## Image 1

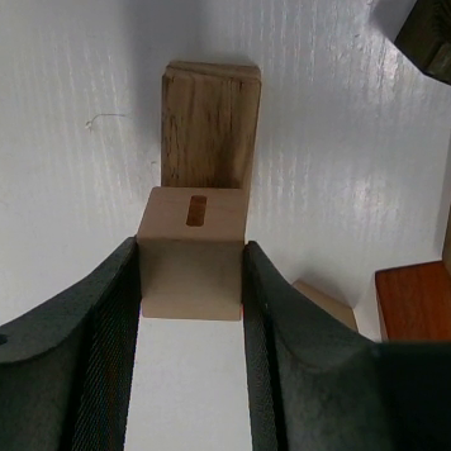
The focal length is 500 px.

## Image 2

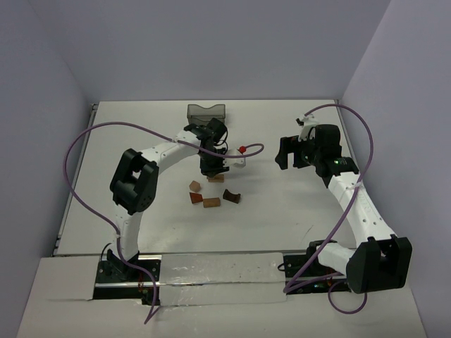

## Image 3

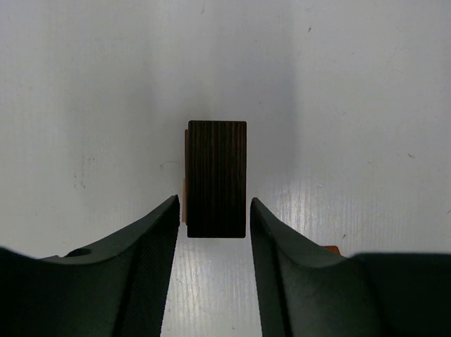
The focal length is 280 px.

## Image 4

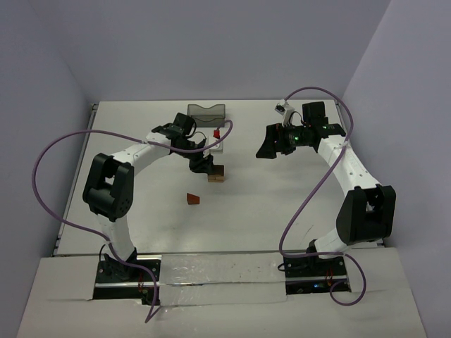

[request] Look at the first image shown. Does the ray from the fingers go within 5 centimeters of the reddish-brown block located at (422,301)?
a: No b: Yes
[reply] a: No
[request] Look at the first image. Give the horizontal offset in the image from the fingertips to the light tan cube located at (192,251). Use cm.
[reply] right: 0.1 centimeters
